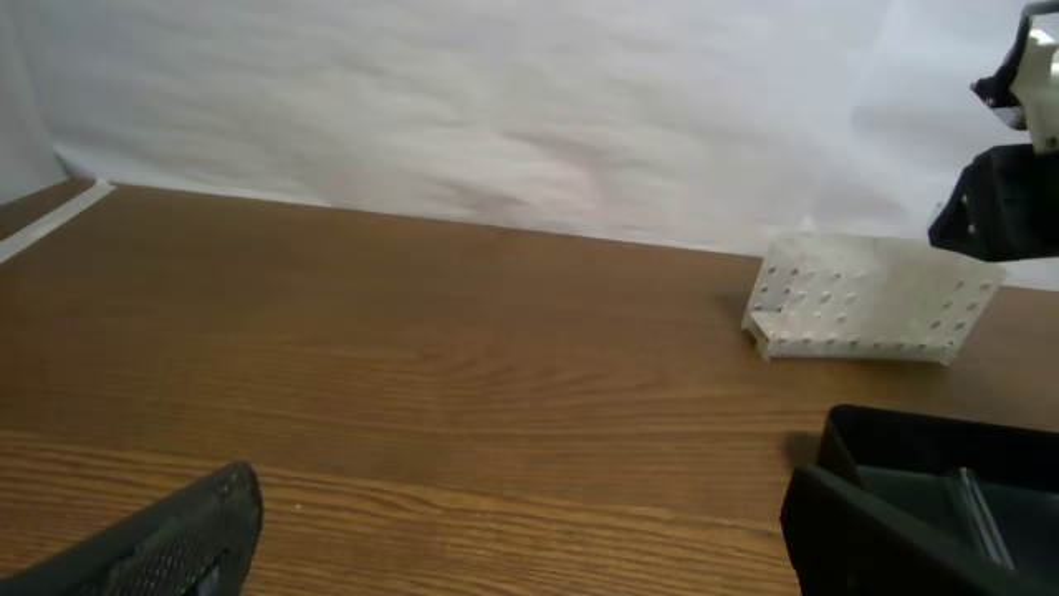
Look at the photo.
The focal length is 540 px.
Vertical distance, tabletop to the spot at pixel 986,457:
2.7 centimetres
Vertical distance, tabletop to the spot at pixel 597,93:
16.2 centimetres
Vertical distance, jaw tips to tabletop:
17.5 centimetres
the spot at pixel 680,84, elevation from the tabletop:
17.9 centimetres
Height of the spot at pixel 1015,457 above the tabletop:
3.0 centimetres
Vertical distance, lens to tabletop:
25.5 centimetres
